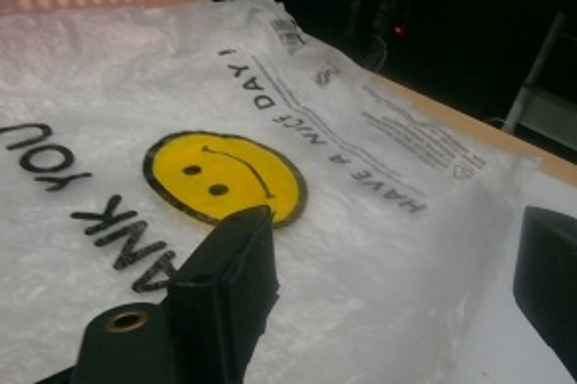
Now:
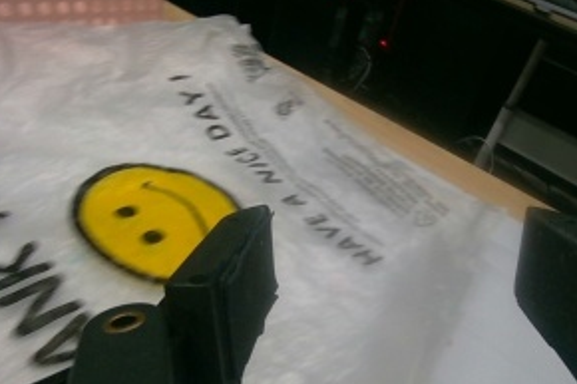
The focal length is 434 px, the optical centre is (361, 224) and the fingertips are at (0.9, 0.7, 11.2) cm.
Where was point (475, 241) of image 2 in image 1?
[514, 185]
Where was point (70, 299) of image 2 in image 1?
[156, 240]
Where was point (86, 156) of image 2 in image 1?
[150, 125]
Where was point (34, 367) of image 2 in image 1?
[135, 292]
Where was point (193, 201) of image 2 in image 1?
[249, 161]
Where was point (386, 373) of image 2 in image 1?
[440, 300]
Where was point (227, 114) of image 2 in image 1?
[271, 85]
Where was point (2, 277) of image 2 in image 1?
[97, 223]
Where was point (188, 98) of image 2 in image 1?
[235, 71]
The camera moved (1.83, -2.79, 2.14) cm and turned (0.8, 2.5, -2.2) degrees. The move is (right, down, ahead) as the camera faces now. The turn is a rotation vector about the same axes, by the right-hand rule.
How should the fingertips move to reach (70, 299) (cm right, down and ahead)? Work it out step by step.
Same point in image 1: (156, 240)
Lens distortion: small
With the camera's turn undone = (156, 240) rotated by (-0.8, -2.5, 2.2) degrees = (132, 238)
Parallax in x = 132 - 70 = 62 px
Pixels from centre = 132 - 361 = -229 px
Depth = (focal length × move right - pixels from centre × move ahead) / parallax = (434 × 1.83 - (-229) × 2.14) / 62 = (794.22 - (-490.06)) / 62 = 1284.28 / 62 = 20.7 cm
Right of the camera = (x - centre x) × depth / focal length = (70 - 361) × 20.7 / 434 = -13.9 cm
Down from the camera = (y - centre y) × depth / focal length = (299 - 224) × 20.7 / 434 = 3.6 cm
From the fingertips = (right, down, depth) - fingertips = (-13.9, 3.6, 20.7) - (0.9, 0.7, 11.2) = (-14.8, 2.9, 9.5) cm
Between the fingers? no
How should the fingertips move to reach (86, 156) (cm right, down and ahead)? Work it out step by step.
Same point in image 1: (150, 125)
Lens distortion: small
With the camera's turn undone = (150, 125) rotated by (-0.8, -2.5, 2.2) degrees = (131, 121)
Parallax in x = 131 - 86 = 45 px
Pixels from centre = 131 - 361 = -230 px
Depth = (focal length × move right - pixels from centre × move ahead) / parallax = (434 × 1.83 - (-230) × 2.14) / 45 = (794.22 - (-492.2)) / 45 = 1286.42 / 45 = 28.6 cm
Right of the camera ≈ -18.3 cm
Down from the camera ≈ -4.6 cm
From the fingertips = (right, down, depth) - fingertips = (-18.3, -4.6, 28.6) - (0.9, 0.7, 11.2) = (-19.2, -5.3, 17.4) cm
Between the fingers? no
